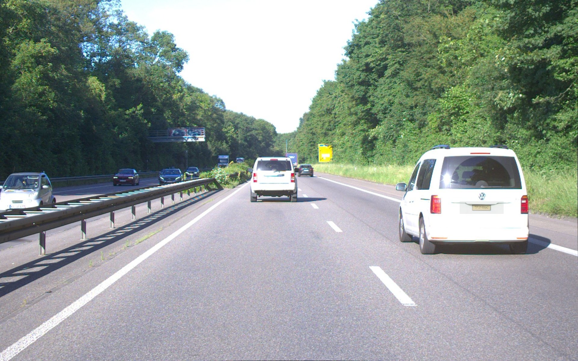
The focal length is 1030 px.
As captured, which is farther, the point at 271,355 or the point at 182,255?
the point at 182,255

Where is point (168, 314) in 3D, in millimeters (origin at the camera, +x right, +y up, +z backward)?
(-1221, -1399, -10572)

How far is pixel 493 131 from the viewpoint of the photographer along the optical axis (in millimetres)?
58071

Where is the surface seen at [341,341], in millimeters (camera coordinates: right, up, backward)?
(466, -1416, -8897)

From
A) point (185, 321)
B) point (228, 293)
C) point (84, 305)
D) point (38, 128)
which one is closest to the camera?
point (185, 321)

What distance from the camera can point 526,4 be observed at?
132 ft

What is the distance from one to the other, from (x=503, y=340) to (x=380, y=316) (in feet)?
5.57

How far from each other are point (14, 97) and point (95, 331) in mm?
58112

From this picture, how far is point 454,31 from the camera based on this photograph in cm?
7938

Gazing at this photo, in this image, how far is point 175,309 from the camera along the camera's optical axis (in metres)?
10.8

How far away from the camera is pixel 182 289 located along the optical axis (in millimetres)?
12518

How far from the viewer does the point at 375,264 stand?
15.7m

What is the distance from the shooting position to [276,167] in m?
39.0

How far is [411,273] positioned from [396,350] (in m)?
6.09

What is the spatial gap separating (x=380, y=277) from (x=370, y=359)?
5786 millimetres

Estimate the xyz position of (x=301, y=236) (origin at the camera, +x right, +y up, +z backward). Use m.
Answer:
(0.30, -1.24, -21.41)

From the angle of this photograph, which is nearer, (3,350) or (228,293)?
(3,350)

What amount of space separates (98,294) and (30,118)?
60.6 metres

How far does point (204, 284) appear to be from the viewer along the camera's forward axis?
42.6ft

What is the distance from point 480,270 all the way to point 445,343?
614 cm

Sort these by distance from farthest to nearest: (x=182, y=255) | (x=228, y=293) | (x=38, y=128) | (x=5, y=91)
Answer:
(x=38, y=128)
(x=5, y=91)
(x=182, y=255)
(x=228, y=293)

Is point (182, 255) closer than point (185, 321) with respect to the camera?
No

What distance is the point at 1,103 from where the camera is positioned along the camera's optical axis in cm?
6726
